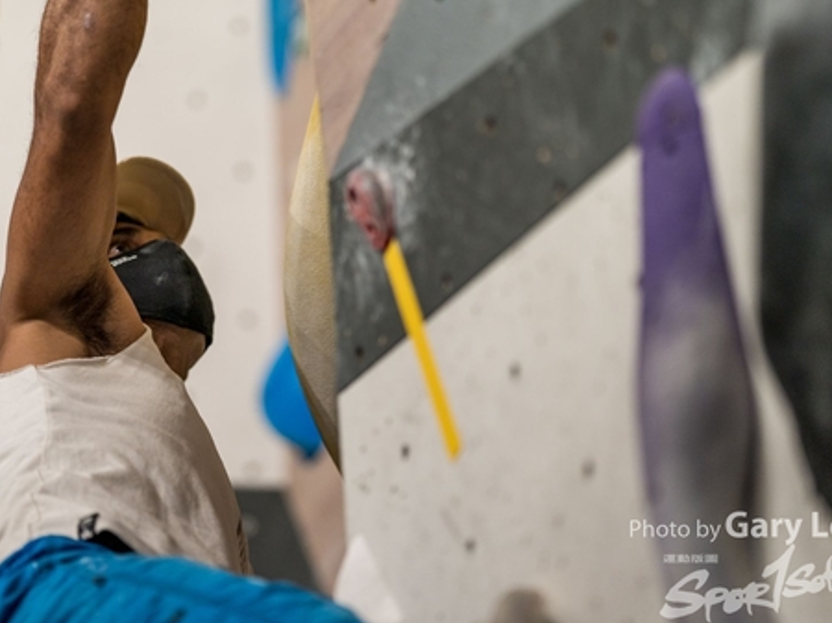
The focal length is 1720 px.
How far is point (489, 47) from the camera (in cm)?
152.4
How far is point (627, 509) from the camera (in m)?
1.409
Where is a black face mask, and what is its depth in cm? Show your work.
Position in the image: (167, 287)
Endpoints: (126, 252), (211, 328)
Apparent size = √((211 − 126)² + (328 − 252)²) = 114 px
Physical size ≈ 14.9 cm
Depth = focal length × physical size ÷ apparent size = 1720 × 14.9 ÷ 114 = 224.8 cm
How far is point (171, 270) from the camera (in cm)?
225.2
